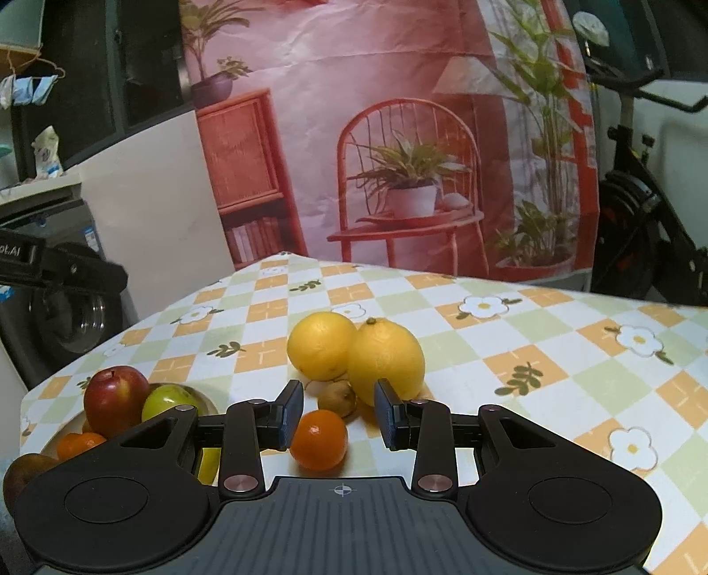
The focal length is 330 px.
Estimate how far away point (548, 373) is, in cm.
21.9
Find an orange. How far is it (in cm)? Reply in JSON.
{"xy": [318, 448], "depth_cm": 17.6}
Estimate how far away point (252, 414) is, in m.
0.09
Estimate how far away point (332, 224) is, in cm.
85.0
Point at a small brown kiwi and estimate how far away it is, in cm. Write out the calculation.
Position in the image: (337, 398)
Edges: (322, 390), (355, 404)
Apparent size = sqrt((355 - 322)^2 + (404 - 390)^2) = 36 px
Real size: about 2.5 cm
Distance = focal length * real size / apparent size = 330 * 2.5 / 36 = 22.9 cm
